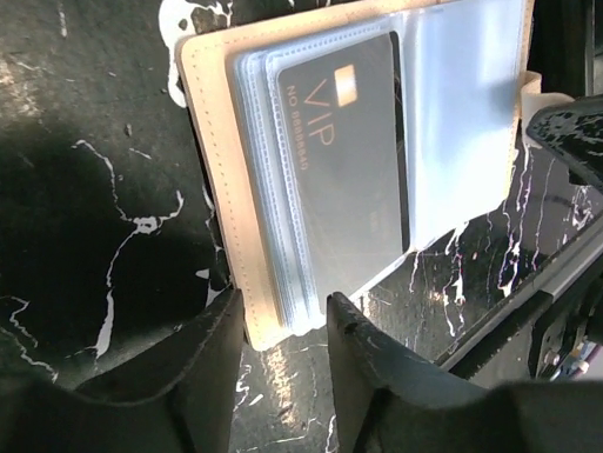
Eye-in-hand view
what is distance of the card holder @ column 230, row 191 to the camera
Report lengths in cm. The depth is 13.5 centimetres.
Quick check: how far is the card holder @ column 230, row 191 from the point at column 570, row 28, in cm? Estimated: 16.9 centimetres.
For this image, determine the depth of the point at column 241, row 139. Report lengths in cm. Its depth is about 13.2 centimetres.
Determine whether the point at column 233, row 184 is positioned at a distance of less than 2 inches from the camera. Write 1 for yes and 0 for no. 0
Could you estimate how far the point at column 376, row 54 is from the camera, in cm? Maybe 15.5 centimetres.
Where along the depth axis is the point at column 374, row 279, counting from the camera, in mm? 185 millimetres.
